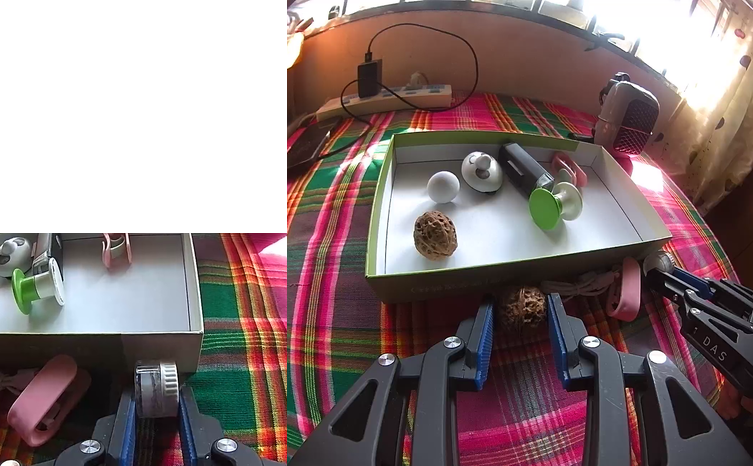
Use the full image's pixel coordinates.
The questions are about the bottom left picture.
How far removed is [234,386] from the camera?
137mm

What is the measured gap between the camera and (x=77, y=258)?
21.4cm

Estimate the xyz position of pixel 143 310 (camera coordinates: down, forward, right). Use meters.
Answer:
(-0.026, 0.173, 0.000)

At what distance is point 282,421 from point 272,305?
8.8 centimetres

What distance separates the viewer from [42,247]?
183 mm

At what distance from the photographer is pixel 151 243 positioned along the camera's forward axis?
0.217 m

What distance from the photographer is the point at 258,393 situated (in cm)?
13.3

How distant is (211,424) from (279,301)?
125 millimetres

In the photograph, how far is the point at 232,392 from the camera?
135 millimetres

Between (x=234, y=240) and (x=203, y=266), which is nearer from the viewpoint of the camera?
(x=203, y=266)

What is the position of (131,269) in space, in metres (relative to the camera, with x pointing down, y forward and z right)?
(-0.062, 0.199, -0.009)

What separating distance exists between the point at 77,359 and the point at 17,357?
0.038 meters

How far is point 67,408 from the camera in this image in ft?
0.420

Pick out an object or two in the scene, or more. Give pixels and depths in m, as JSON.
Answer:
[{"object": "white ribbed cap", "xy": [169, 386], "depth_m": 0.111}, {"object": "pink clip-shaped holder", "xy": [47, 397], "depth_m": 0.115}]

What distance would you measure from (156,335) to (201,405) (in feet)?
0.147

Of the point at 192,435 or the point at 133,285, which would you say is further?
the point at 133,285

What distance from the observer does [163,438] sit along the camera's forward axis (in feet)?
0.407
